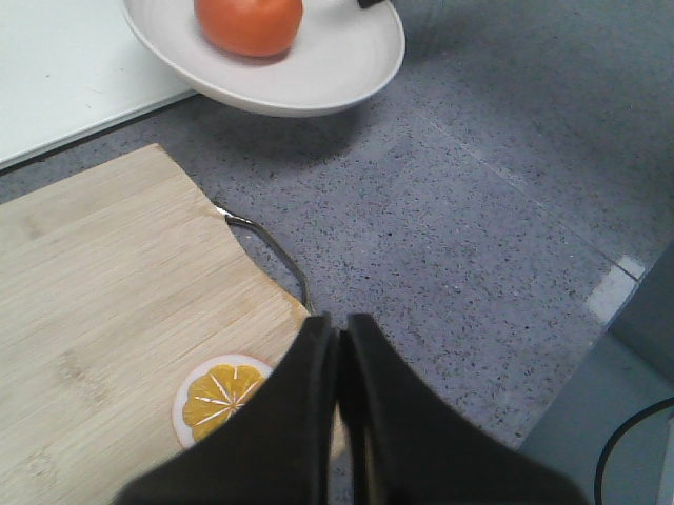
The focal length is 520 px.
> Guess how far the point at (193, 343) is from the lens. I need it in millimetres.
287mm
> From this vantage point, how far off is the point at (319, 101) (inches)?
14.0in
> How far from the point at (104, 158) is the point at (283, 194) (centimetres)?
13.0cm
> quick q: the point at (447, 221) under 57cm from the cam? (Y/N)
Y
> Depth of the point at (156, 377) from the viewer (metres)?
0.273m
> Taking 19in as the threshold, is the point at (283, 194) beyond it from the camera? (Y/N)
N
